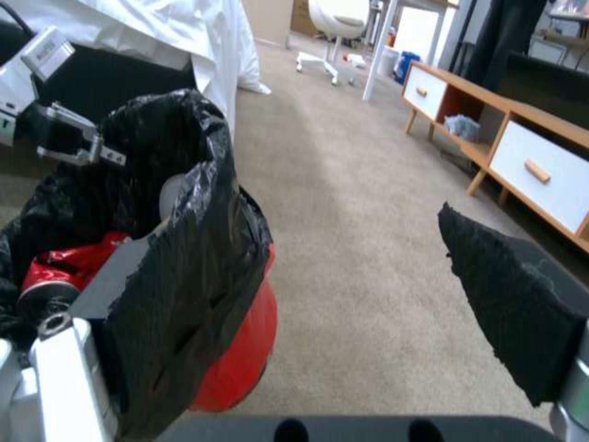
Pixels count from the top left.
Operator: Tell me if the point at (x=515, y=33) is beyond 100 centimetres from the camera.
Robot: yes
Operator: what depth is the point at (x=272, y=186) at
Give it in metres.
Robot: Approximately 1.147 metres.
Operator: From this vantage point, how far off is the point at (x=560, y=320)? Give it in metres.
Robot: It's 0.070 metres away.
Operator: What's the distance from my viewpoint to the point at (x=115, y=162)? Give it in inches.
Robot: 14.4 inches, roughly.
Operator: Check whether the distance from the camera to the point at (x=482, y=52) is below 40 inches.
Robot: no
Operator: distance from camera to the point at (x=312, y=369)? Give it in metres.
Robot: 0.633 metres from the camera.
